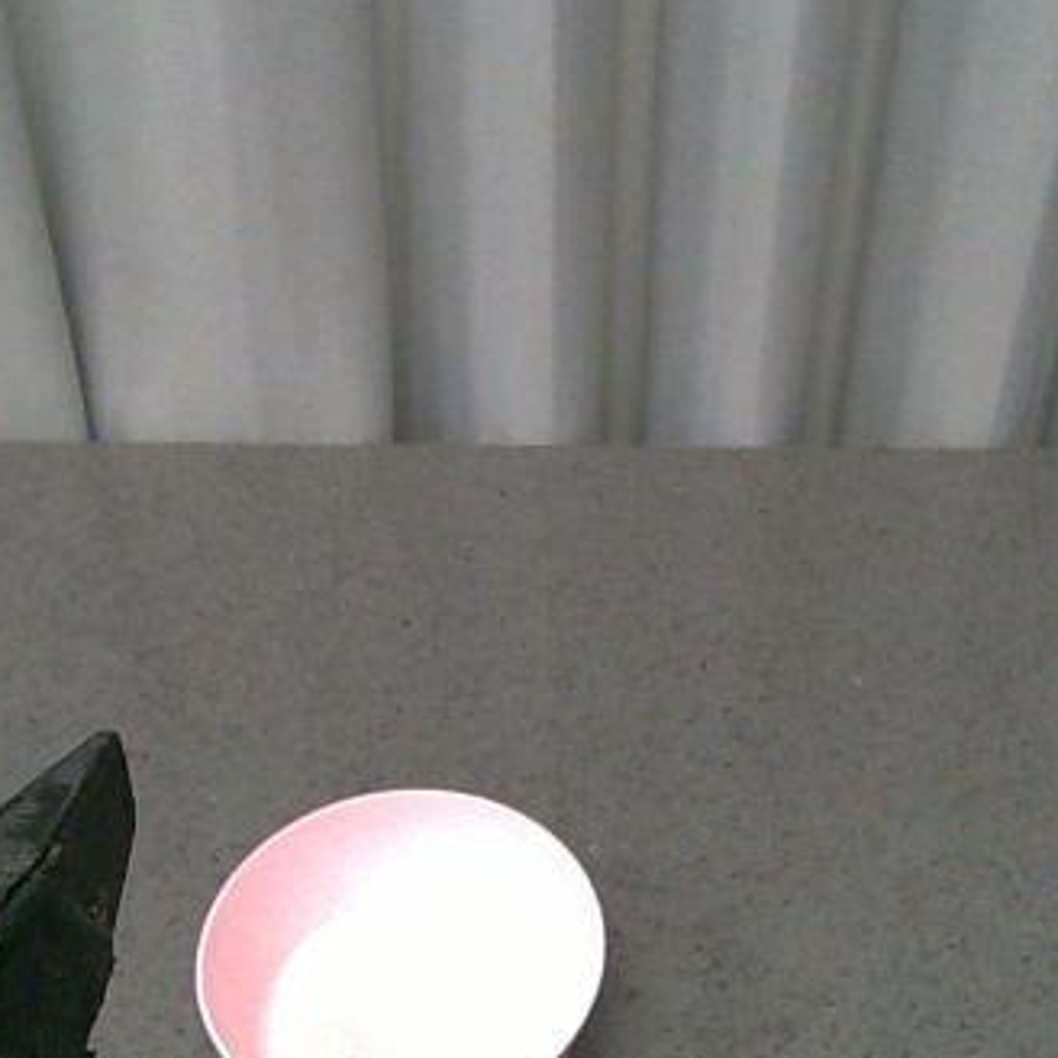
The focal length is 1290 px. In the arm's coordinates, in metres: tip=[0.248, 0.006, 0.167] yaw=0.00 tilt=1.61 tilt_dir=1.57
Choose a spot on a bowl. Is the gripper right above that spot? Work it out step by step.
Bowl: at (401, 982)
Going straight down, the gripper lands: below the image
Gap right in the image ≈ -0.055 m
Gap up in the image ≈ 0.221 m
Image right, in the arm's axes = (cos(yaw), sin(yaw)) = (cos(0.00), sin(0.00)) = (1.000, 0.000)
Image up, in the arm's axes = (-sin(yaw), cos(yaw)) = (0.000, 1.000)
Move = gap right × image right + gap up × image up = -0.055 × (1.000, 0.000) + 0.221 × (0.000, 1.000) = (-0.055, 0.221) m
Goal = tip + move = (0.248, 0.006) + (-0.055, 0.221) = (0.193, 0.227) m
Length of the move = √((-0.055)² + 0.221²) = 0.228 m
Lined up (within 0.02 m)? 0.228 ≥ 0.02, so no
